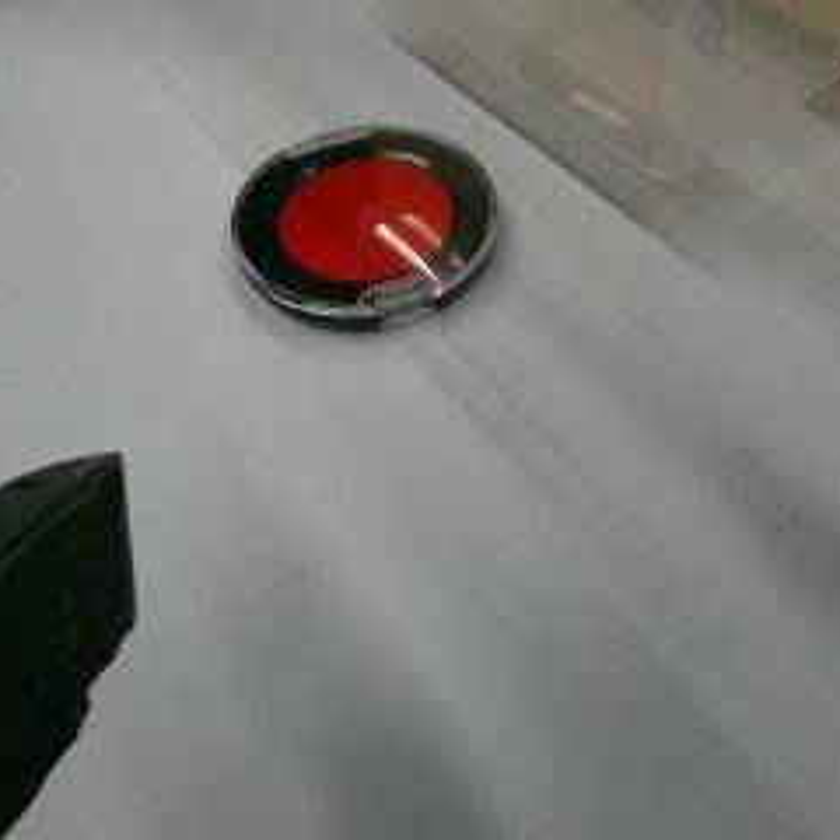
### How far away from the viewer does the round compact at column 362, row 218 sit? No need to be exact. Say it as you would aloud.
Eighteen centimetres

### How wide is the round compact at column 362, row 218, for grasping purposes? No need to be exact. Say it as you would aloud.
Six centimetres

